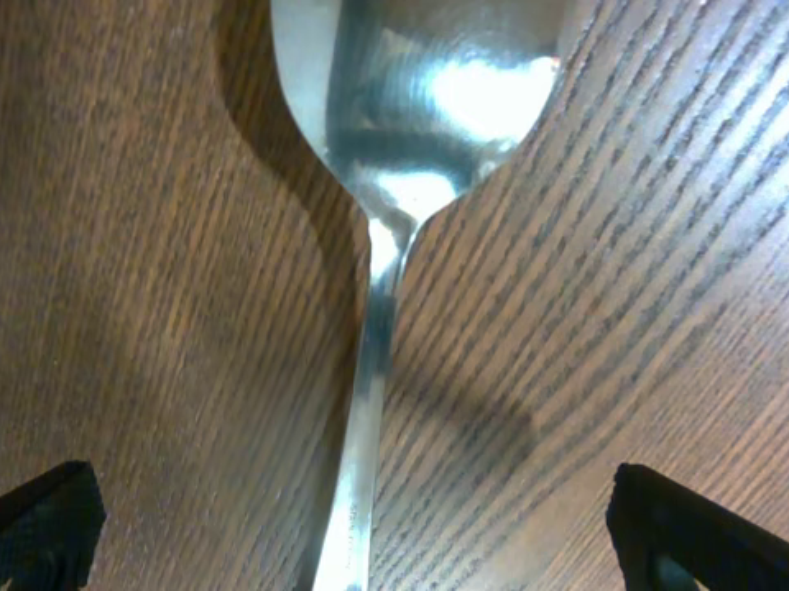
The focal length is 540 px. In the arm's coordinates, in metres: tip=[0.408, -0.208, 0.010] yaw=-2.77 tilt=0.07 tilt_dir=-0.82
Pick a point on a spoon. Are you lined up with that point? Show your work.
Spoon: at (416, 76)
Where the gripper would land: (350, 431)
Gap right in the picture ≈ 0.009 m
Gap up in the picture ≈ 0.068 m
Picture right, in the arm's axes = (cos(yaw), sin(yaw)) = (cos(-2.77), sin(-2.77)) = (-0.932, -0.363)
Picture up, in the arm's axes = (-sin(yaw), cos(yaw)) = (0.363, -0.932)
Move = gap right · picture right + gap up · picture up = 0.009 · (-0.932, -0.363) + 0.068 · (0.363, -0.932) = (0.016, -0.067) m
Target = tip + move = (0.408, -0.208) + (0.016, -0.067) = (0.424, -0.275) m
Distance to move = √(0.016² + (-0.067)²) = 0.069 m
Lined up (within 0.02 m)? 0.069 ≥ 0.02, so no
